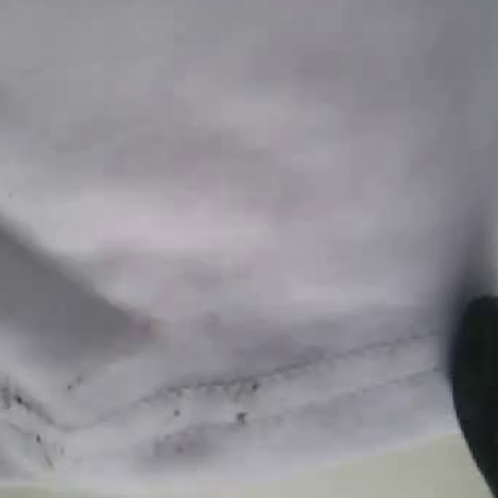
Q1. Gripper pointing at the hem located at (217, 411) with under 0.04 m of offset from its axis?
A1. yes

